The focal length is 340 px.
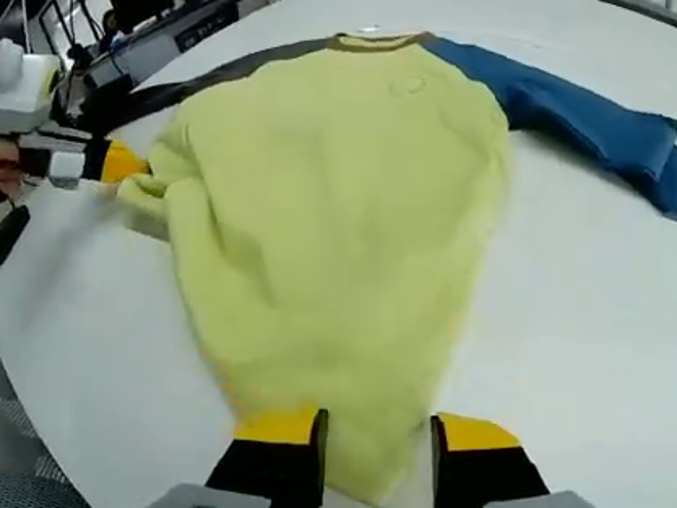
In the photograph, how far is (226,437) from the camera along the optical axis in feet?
0.415

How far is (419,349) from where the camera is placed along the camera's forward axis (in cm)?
13.0

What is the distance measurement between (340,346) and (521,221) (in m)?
0.111

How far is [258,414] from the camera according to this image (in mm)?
126

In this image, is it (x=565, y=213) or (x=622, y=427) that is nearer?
(x=622, y=427)

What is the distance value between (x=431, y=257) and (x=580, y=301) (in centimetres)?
7.5

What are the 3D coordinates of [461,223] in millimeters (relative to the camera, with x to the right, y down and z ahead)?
(61, -15, 160)

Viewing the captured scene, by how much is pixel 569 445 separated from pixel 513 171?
152mm

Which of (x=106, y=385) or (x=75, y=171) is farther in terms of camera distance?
(x=75, y=171)

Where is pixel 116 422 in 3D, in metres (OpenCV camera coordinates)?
(-0.117, 0.087, 0.134)

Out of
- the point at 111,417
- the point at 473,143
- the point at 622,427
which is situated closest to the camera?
the point at 622,427

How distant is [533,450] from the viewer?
0.097 m

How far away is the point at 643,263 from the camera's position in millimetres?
126

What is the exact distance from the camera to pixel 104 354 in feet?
0.529

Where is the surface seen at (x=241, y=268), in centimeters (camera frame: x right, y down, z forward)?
(-5.0, 0.8, 17.0)

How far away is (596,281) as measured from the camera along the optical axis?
0.129 metres

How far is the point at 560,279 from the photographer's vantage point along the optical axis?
134 millimetres

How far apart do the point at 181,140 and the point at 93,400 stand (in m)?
0.209

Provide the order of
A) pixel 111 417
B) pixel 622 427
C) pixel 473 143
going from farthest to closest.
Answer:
1. pixel 473 143
2. pixel 111 417
3. pixel 622 427

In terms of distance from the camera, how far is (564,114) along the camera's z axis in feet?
0.607

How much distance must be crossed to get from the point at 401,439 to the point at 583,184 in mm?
175

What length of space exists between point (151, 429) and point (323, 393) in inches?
3.54
